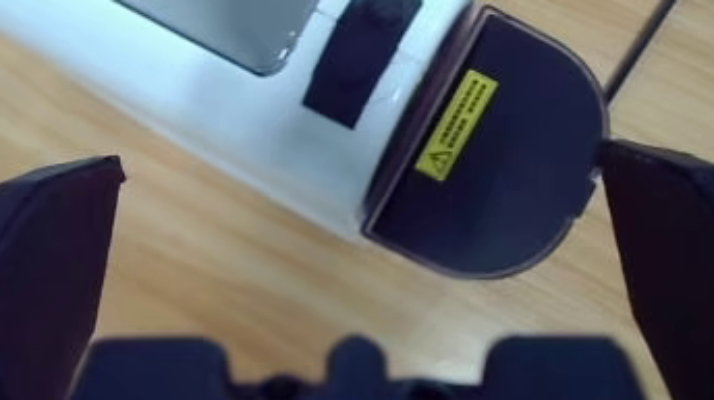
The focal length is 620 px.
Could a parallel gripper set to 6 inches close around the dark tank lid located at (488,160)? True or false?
True
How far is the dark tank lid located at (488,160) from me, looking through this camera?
From where the picture was taken, the dark tank lid located at (488,160) is about 24.1 centimeters away.
